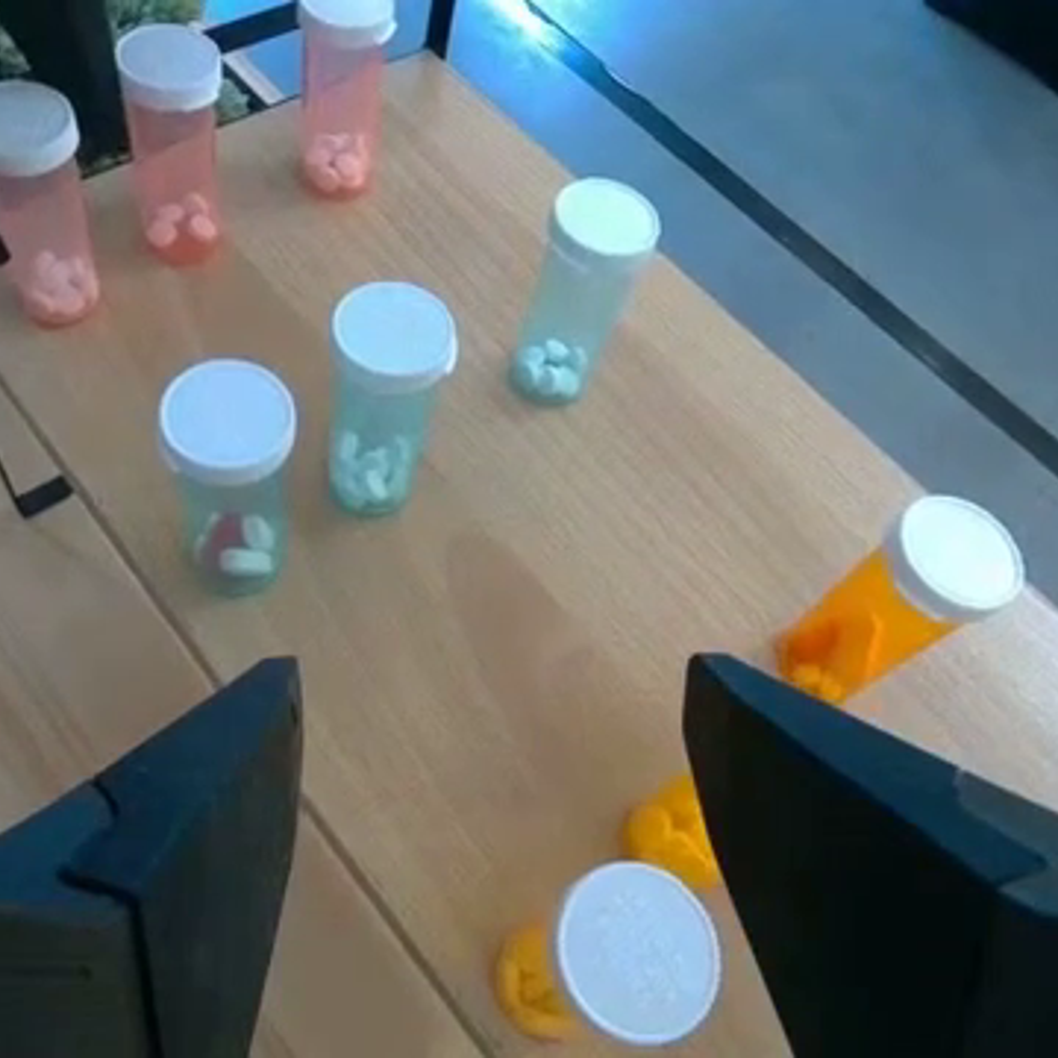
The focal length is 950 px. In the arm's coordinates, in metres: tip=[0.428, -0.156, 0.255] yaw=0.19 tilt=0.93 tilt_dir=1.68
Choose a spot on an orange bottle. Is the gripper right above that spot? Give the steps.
Orange bottle: pixel (944, 571)
Going straight down, the gripper lands at: (414, 895)
Gap right in the image ≈ 0.100 m
Gap up in the image ≈ 0.051 m
Image right, in the arm's axes = (cos(yaw), sin(yaw)) = (cos(0.19), sin(0.19)) = (0.982, 0.189)
Image up, in the arm's axes = (-sin(yaw), cos(yaw)) = (-0.189, 0.982)
Move = gap right × image right + gap up × image up = 0.100 × (0.982, 0.189) + 0.051 × (-0.189, 0.982) = (0.089, 0.069) m
Target = tip + move = (0.428, -0.156) + (0.089, 0.069) = (0.517, -0.087) m
Distance to move = √(0.089² + 0.069²) = 0.113 m
Lined up (within 0.02 m)? 0.113 ≥ 0.02, so no
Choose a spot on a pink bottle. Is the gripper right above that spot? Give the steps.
Pink bottle: pixel (19, 127)
Going straight down, the gripper lands at: (414, 895)
Gap right in the image ≈ -0.107 m
Gap up in the image ≈ 0.170 m
Image right, in the arm's axes = (cos(yaw), sin(yaw)) = (cos(0.19), sin(0.19)) = (0.982, 0.189)
Image up, in the arm's axes = (-sin(yaw), cos(yaw)) = (-0.189, 0.982)
Move = gap right × image right + gap up × image up = -0.107 × (0.982, 0.189) + 0.170 × (-0.189, 0.982) = (-0.137, 0.147) m
Target = tip + move = (0.428, -0.156) + (-0.137, 0.147) = (0.291, -0.009) m
Distance to move = √((-0.137)² + 0.147²) = 0.201 m
Lined up (within 0.02 m)? 0.201 ≥ 0.02, so no
